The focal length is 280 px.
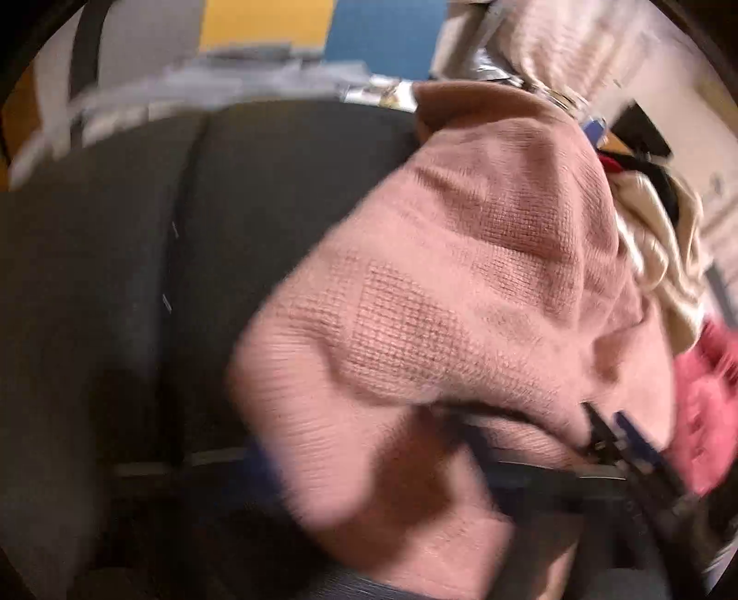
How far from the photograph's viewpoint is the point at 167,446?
113 mm

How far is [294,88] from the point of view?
487mm

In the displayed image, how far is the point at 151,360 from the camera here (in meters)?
0.127

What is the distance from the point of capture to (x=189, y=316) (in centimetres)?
14.1

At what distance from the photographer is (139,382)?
0.395 ft

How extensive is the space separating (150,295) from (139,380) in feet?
0.178

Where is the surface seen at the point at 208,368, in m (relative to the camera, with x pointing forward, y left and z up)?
(0.135, 0.084, -0.024)

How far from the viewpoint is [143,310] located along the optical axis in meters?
0.135

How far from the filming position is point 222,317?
147 millimetres

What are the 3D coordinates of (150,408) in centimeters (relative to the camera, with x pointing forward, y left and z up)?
(11.8, 11.7, -4.7)

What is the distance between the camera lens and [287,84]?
49.3 centimetres

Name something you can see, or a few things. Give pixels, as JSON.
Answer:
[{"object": "sweater", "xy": [461, 277]}]
